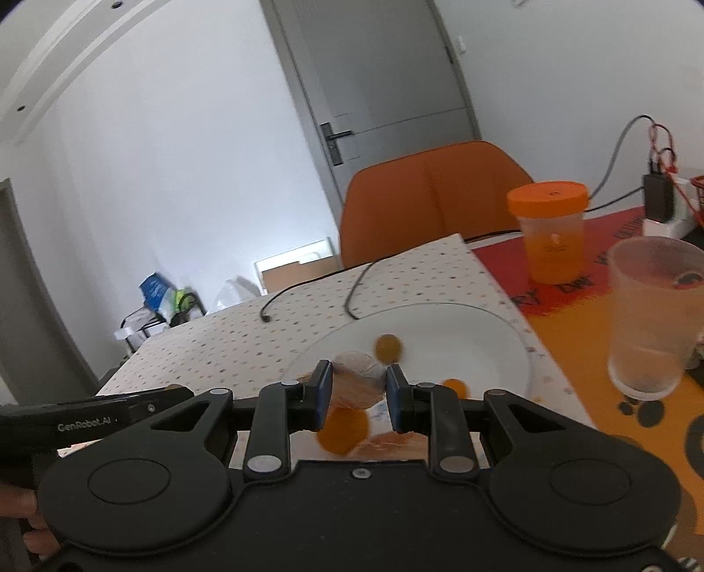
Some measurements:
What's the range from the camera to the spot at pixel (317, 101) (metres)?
1.47 m.

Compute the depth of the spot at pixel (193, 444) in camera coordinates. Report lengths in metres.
0.06 m.

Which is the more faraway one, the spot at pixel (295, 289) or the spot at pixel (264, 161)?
The spot at pixel (264, 161).

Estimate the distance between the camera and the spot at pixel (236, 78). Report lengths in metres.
1.42 m.

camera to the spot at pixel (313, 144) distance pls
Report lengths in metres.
1.57 m.

